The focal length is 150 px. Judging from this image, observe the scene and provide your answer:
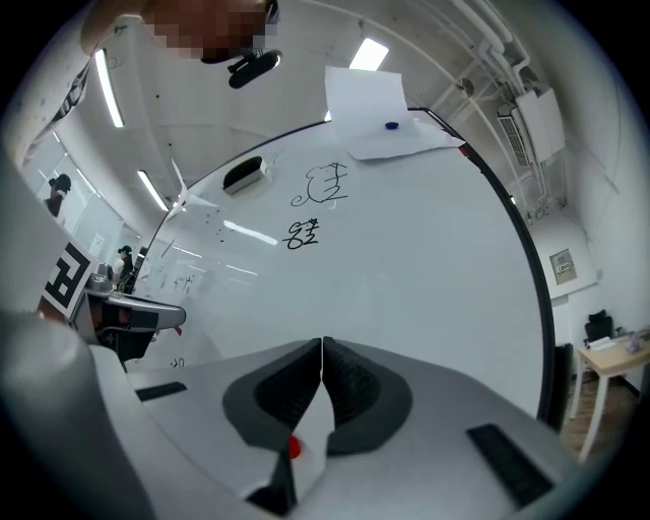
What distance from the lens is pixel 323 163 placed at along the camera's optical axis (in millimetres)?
252

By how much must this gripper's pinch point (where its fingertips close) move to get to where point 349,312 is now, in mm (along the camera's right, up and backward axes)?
(30, 8, -26)

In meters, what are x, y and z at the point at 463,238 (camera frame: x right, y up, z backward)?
(0.142, 0.024, -0.124)

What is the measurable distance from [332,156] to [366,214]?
0.165 metres

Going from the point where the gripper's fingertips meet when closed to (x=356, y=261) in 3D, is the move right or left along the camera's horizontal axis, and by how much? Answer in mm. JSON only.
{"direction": "right", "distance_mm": 40}

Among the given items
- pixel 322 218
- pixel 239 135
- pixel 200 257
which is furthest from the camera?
pixel 239 135

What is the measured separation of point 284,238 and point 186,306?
0.223m

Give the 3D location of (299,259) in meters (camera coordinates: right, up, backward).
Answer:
(-0.029, 0.002, -0.175)

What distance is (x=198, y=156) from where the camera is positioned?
2.249m

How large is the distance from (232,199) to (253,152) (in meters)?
0.260

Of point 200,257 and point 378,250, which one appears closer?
point 378,250

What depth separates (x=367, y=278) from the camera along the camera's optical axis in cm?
14.0

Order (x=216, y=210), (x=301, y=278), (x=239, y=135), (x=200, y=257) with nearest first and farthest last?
(x=301, y=278)
(x=200, y=257)
(x=216, y=210)
(x=239, y=135)

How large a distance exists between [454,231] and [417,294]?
0.268ft

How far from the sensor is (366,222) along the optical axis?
16.7cm

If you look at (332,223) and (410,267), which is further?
(332,223)

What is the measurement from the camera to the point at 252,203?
0.267 m

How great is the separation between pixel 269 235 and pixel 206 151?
11.979 ft

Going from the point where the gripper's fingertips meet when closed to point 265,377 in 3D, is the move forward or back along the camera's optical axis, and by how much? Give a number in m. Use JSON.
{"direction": "back", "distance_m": 0.049}

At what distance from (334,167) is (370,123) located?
0.528ft

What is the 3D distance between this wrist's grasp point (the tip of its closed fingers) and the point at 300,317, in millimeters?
41

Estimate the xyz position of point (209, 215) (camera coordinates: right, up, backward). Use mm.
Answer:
(-285, 114, -320)

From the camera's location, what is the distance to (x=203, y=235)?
11.39 inches

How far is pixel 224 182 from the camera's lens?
0.995ft

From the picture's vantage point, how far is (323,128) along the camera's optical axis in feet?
1.122

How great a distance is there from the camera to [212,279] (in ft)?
0.698
